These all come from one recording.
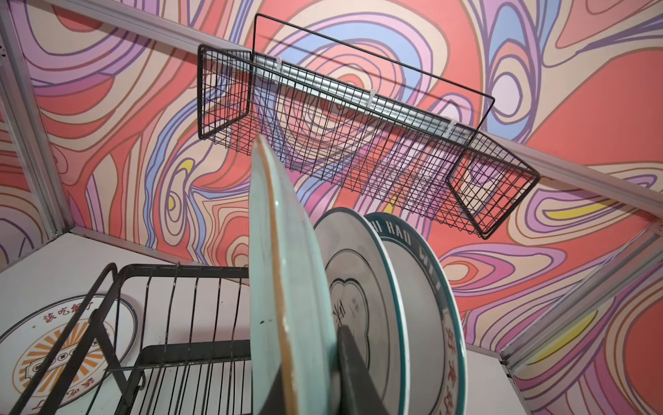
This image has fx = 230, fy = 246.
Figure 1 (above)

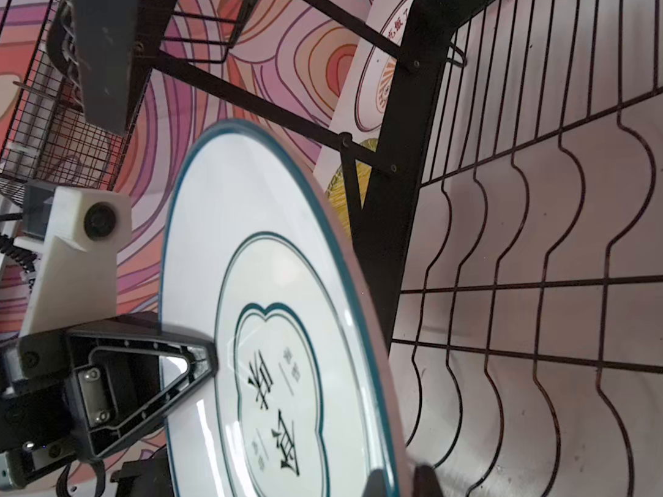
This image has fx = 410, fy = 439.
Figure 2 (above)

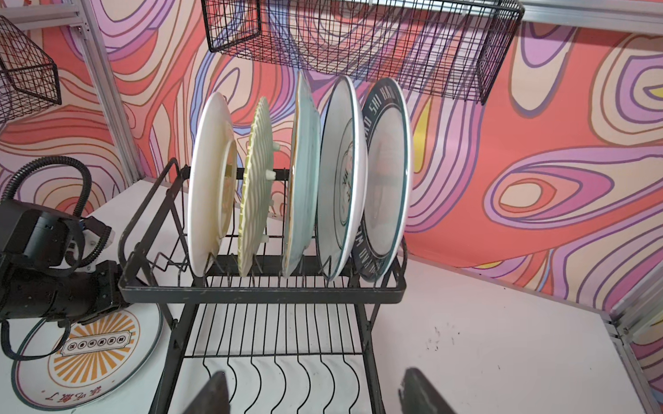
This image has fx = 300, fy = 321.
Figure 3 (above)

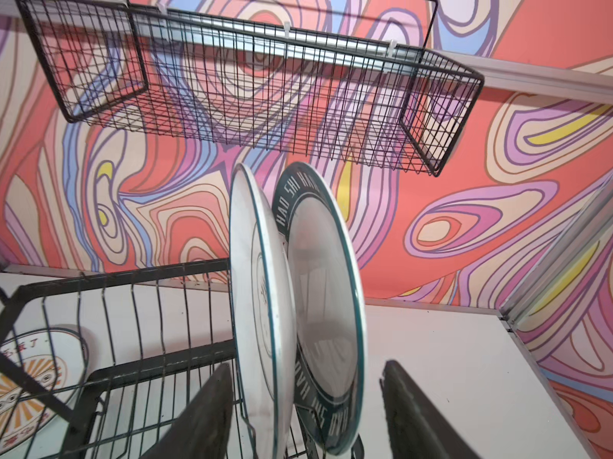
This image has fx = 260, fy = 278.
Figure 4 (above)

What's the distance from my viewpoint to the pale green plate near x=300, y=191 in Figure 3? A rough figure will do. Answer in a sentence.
The camera sees the pale green plate near x=300, y=191 in Figure 3 at a depth of 9 inches.
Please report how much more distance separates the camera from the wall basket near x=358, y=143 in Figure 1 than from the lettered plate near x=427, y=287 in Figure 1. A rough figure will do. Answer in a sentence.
From the camera, the wall basket near x=358, y=143 in Figure 1 is more distant than the lettered plate near x=427, y=287 in Figure 1 by 10 inches.
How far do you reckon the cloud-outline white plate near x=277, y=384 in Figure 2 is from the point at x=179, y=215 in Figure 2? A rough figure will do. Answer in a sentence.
The segment joining the cloud-outline white plate near x=277, y=384 in Figure 2 and the point at x=179, y=215 in Figure 2 has a length of 4 inches.
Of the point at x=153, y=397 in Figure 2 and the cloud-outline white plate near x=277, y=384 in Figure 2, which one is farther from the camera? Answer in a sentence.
Of the cloud-outline white plate near x=277, y=384 in Figure 2 and the point at x=153, y=397 in Figure 2, the more remote from the camera is the point at x=153, y=397 in Figure 2.
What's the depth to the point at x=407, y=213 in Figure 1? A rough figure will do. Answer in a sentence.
The depth of the point at x=407, y=213 in Figure 1 is 19 inches.
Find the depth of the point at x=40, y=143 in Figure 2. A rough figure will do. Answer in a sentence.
Along the camera's viewing axis, the point at x=40, y=143 in Figure 2 is 25 inches out.
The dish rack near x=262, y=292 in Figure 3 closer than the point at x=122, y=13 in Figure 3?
yep
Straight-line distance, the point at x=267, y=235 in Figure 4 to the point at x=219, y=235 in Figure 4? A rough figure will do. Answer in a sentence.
From the point at x=267, y=235 in Figure 4 to the point at x=219, y=235 in Figure 4 it is 18 inches.
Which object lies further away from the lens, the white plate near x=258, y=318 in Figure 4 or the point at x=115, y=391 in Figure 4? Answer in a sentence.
Ranking the white plate near x=258, y=318 in Figure 4 and the point at x=115, y=391 in Figure 4 by depth, the farther comes out as the point at x=115, y=391 in Figure 4.
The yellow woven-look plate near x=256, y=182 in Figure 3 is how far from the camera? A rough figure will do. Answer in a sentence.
The distance from the camera to the yellow woven-look plate near x=256, y=182 in Figure 3 is 10 inches.
